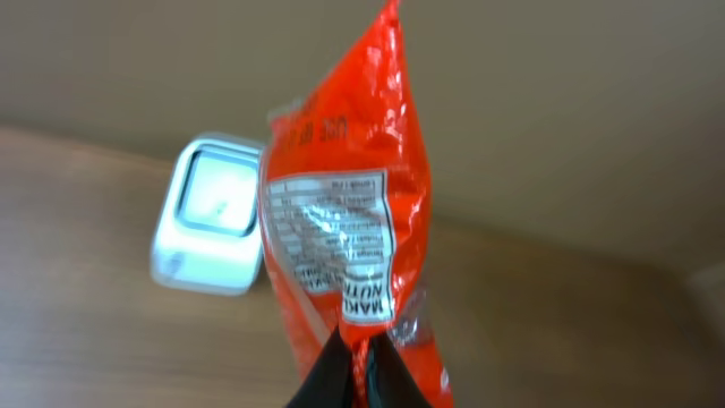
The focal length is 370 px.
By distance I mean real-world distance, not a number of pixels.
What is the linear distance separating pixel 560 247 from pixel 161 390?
569 mm

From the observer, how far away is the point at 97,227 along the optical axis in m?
0.356

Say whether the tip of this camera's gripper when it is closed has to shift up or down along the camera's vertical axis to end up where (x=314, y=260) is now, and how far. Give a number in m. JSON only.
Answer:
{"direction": "up", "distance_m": 0.021}

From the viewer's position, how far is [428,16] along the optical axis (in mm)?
301

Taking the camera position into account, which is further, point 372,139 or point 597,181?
point 597,181

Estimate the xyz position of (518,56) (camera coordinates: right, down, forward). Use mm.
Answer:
(143, -132, 328)

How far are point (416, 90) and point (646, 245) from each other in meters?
0.496

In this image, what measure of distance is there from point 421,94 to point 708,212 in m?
0.477

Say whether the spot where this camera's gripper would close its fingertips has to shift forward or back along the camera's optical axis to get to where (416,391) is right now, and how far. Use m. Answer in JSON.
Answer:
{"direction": "back", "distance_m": 0.035}

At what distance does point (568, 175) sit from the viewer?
458 mm

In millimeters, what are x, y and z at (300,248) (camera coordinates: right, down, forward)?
(-15, 11, 93)

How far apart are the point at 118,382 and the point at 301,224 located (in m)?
0.300

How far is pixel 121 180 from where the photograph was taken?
395 mm

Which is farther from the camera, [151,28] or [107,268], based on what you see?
[107,268]

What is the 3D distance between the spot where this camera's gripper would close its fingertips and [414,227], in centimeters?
3.3

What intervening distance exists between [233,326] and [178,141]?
215 mm

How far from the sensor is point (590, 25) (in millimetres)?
305

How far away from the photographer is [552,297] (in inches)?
20.35

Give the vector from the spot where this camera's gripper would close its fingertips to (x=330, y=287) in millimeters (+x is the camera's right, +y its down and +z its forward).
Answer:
(-7, -15, -6)

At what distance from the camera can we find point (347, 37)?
317mm

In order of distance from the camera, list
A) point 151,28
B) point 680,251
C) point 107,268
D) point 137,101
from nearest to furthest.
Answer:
point 151,28, point 107,268, point 137,101, point 680,251

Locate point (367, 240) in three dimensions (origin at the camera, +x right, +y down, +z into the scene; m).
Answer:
(0.002, 0.009, 0.084)

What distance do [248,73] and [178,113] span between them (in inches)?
3.82

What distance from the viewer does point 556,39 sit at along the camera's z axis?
1.034ft

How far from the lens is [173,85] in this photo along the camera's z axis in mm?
355

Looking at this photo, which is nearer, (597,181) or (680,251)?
(597,181)

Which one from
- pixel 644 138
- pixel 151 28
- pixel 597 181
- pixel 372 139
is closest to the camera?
pixel 372 139
